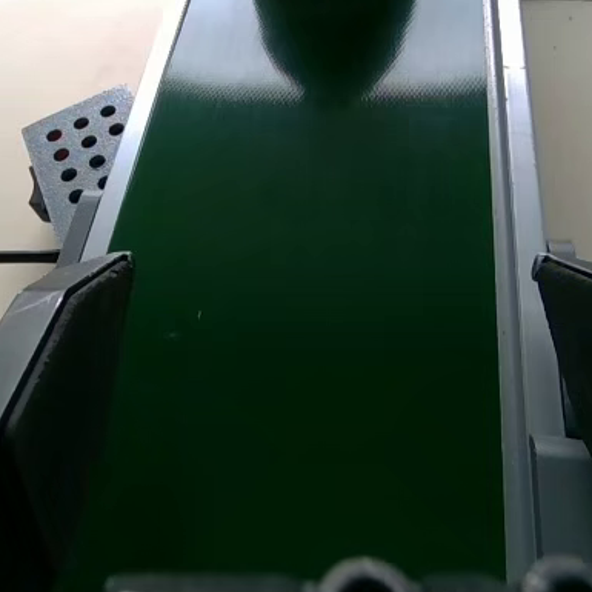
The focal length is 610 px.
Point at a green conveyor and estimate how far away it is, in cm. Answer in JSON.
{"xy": [308, 412], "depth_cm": 10.8}
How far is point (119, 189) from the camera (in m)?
0.142
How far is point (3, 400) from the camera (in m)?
0.061
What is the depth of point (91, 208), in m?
0.141
